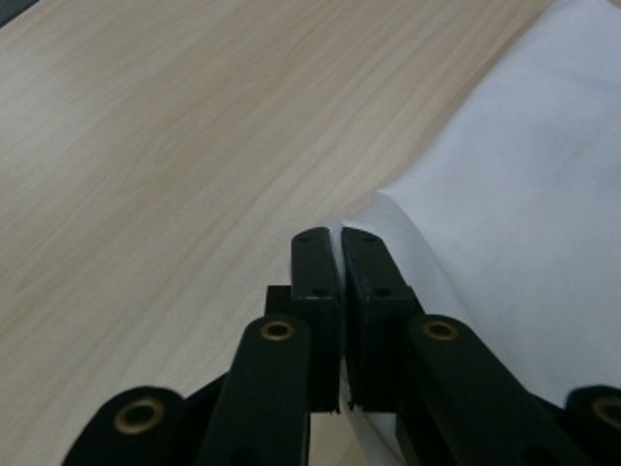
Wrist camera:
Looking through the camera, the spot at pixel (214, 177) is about two hundred forty-three millimetres away.
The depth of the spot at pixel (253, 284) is two hundred twenty millimetres.
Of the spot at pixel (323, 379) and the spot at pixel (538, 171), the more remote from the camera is the spot at pixel (538, 171).
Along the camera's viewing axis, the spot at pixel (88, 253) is two hundred twenty-eight millimetres out.
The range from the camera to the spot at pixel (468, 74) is two hundred sixty-seven millimetres.
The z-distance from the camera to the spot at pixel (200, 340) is two hundred ten millimetres.
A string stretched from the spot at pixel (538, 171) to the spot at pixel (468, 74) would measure seventy-eight millimetres.
